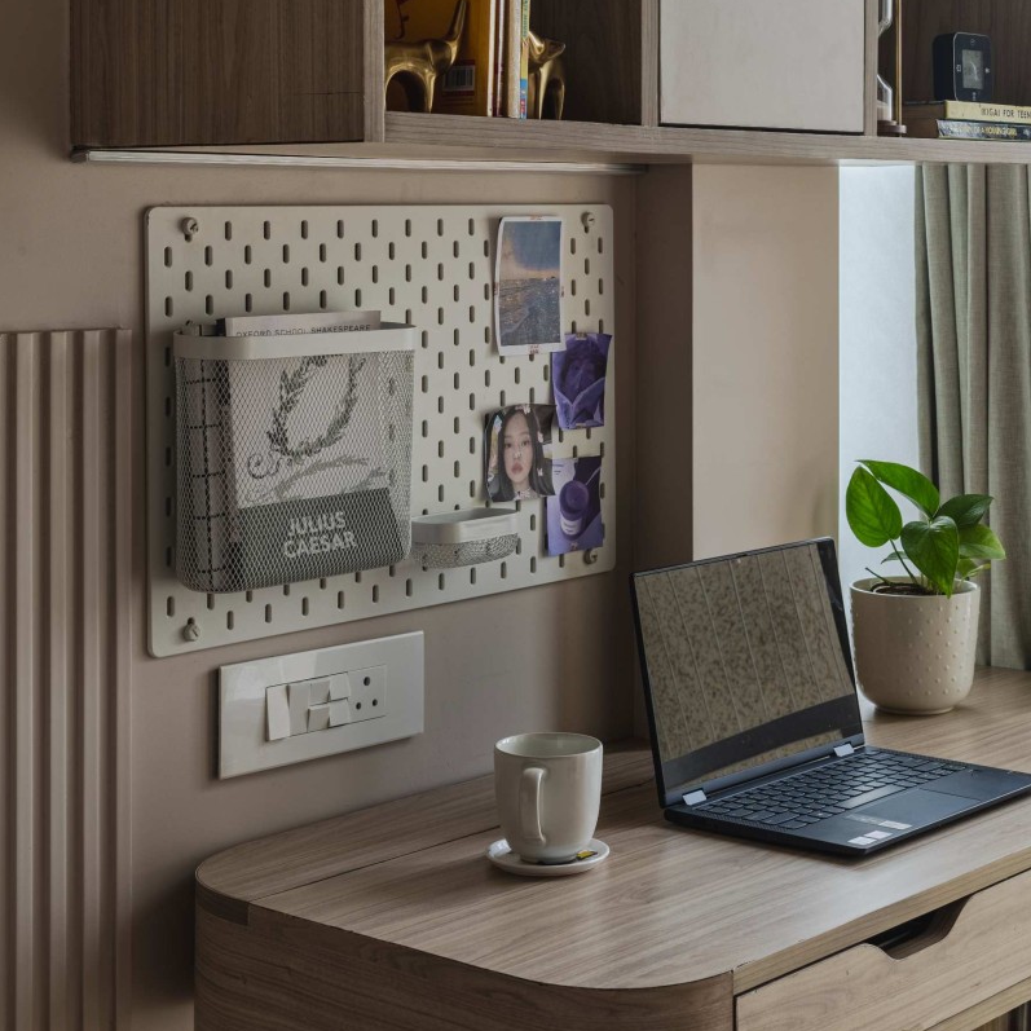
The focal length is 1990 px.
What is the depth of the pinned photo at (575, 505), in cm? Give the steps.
Endpoints: (572, 457), (576, 552)
Physical size ≈ 10.0 cm
Apparent size = √((576 - 572)² + (552 - 457)²) = 95 px
Depth = focal length · physical size / apparent size = 1990 · 10.0 / 95 = 209.5 cm
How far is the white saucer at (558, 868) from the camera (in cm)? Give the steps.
Endpoints: (487, 859), (606, 860)
Physical size ≈ 9.8 cm
Apparent size = √((606 - 487)² + (860 - 859)²) = 119 px
Depth = focal length · physical size / apparent size = 1990 · 9.8 / 119 = 163.9 cm
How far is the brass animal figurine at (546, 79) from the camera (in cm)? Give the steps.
Endpoints: (531, 28), (532, 118)
Physical size ≈ 7.5 cm
Apparent size = √((532 - 531)² + (118 - 28)²) = 90 px
Depth = focal length · physical size / apparent size = 1990 · 7.5 / 90 = 165.8 cm
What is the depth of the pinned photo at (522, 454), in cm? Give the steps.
Endpoints: (519, 405), (519, 504)
Physical size ≈ 10.0 cm
Apparent size = 504 - 405 = 99 px
Depth = focal length · physical size / apparent size = 1990 · 10.0 / 99 = 201.0 cm
